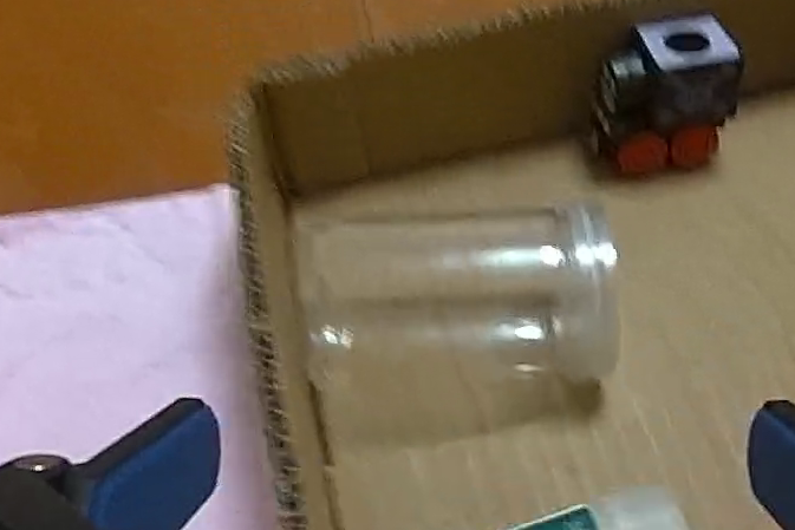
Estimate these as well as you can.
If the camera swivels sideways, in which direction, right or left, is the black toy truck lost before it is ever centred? left
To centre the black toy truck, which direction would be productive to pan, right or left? right
